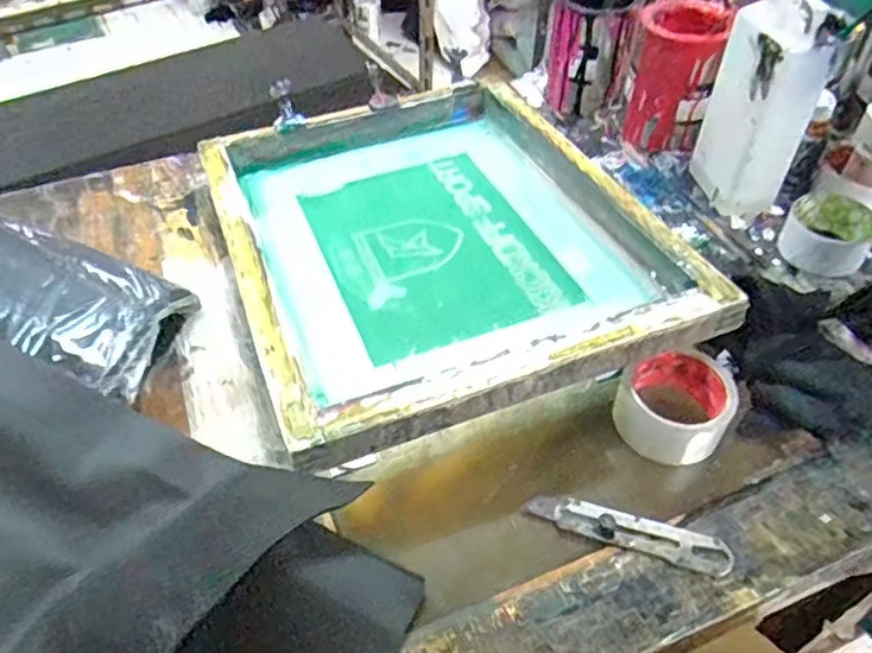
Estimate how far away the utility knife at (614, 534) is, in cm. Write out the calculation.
Opposite edges: (524, 503), (734, 562)
True size across the view ≈ 16.8 cm
Apparent size = sqrt((734 - 524)^2 + (562 - 503)^2) = 218 px
Focal length ≈ 670 px
Distance = focal length * true size / apparent size = 670 * 16.8 / 218 = 51.6 cm
